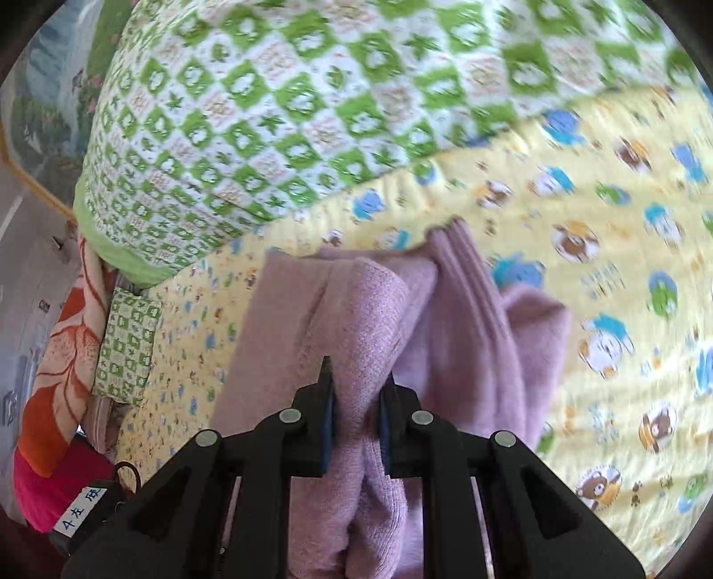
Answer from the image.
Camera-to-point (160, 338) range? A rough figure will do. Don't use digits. Fifty-four centimetres.
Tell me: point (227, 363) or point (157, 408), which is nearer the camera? Point (227, 363).
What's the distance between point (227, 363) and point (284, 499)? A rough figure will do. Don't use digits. Thirty-two centimetres.
